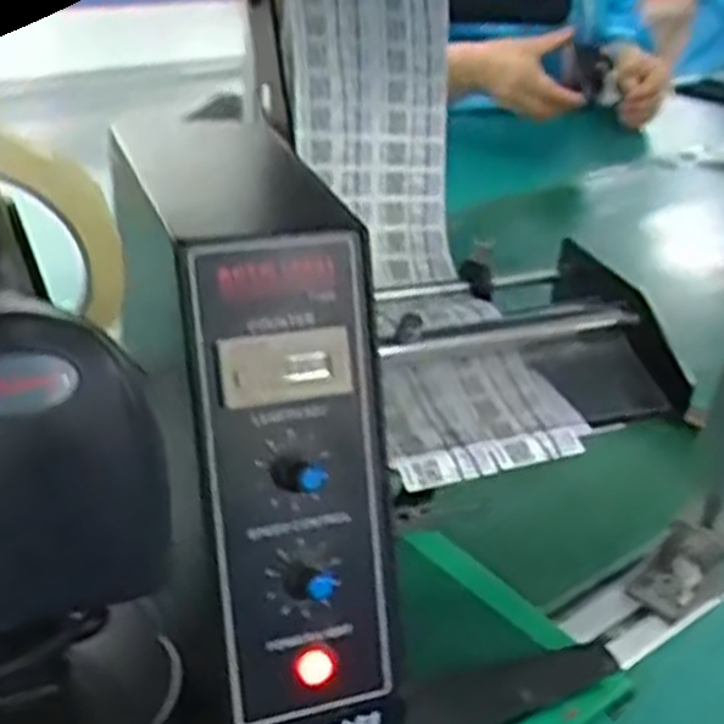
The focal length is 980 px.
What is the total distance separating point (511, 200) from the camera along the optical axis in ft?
4.383

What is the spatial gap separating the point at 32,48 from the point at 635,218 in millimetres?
882

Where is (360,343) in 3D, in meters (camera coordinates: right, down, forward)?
(-0.001, -0.007, 0.360)

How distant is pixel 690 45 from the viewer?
181.9 centimetres

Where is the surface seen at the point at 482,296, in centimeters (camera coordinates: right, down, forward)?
(5.6, -3.1, 46.2)

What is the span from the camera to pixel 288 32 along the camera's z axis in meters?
0.435

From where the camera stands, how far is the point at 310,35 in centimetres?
43.5

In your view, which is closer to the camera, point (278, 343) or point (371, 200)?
point (278, 343)

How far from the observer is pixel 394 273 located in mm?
469

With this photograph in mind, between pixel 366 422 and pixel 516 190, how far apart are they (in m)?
1.014

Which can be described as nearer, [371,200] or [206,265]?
[206,265]

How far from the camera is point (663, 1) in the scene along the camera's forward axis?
76.31 inches

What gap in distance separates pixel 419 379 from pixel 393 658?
0.114 metres

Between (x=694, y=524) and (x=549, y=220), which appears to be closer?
(x=694, y=524)

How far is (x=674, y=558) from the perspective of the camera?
55.3cm

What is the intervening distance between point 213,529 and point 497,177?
1061 millimetres

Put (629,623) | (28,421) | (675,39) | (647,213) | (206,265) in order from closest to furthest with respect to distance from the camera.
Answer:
(28,421) → (206,265) → (629,623) → (647,213) → (675,39)

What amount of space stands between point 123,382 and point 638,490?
43.6 cm

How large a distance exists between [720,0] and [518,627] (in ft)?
5.075

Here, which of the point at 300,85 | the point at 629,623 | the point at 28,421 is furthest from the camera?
the point at 629,623

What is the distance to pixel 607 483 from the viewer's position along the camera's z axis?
2.030 ft

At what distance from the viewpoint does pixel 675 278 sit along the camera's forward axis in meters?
1.384

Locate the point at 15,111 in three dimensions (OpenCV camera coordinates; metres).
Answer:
(-0.450, -0.324, 1.276)
